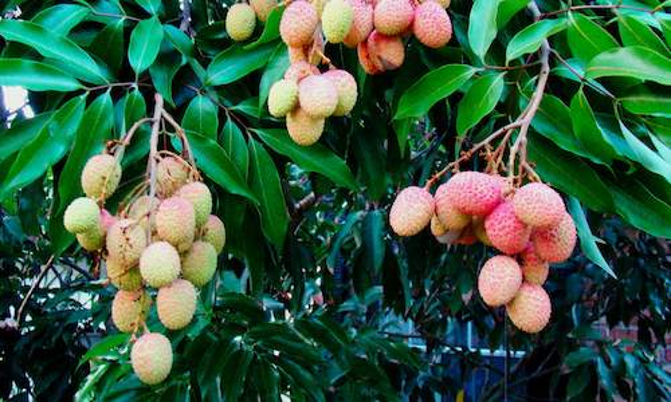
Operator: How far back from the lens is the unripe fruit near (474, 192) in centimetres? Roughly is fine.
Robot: 76 cm
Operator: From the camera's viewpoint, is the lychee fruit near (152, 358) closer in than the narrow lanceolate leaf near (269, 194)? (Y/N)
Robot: Y
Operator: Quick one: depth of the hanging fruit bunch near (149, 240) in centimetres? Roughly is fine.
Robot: 79 cm
